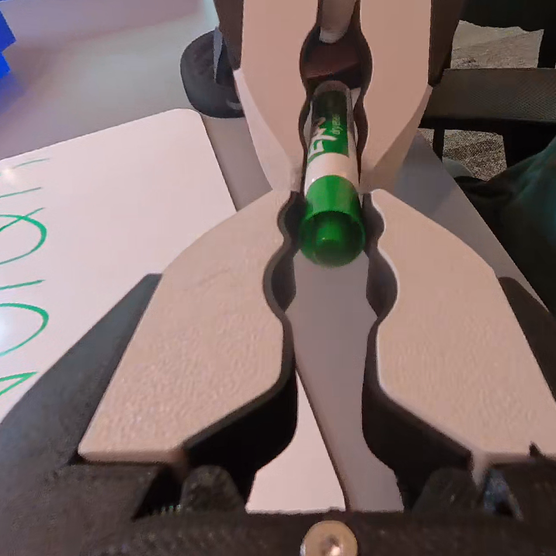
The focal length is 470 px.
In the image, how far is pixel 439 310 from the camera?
0.279ft

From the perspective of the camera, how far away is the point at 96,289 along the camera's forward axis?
27.5 centimetres

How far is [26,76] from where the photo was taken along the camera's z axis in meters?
0.448

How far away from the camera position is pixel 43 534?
2.43 inches

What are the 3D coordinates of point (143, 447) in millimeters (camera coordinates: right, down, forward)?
(-17, 22, 69)

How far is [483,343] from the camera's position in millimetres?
78

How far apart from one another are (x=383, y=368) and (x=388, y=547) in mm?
28

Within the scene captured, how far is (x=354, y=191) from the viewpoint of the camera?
0.423 feet

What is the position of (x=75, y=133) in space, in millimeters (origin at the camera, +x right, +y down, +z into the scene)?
(-153, -115, 375)

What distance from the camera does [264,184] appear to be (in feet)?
0.998

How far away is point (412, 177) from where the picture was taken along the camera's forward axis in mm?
283

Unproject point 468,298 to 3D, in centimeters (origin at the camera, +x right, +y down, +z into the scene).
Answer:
(3.7, 0.3, 8.7)

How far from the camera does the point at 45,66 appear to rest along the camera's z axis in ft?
1.495
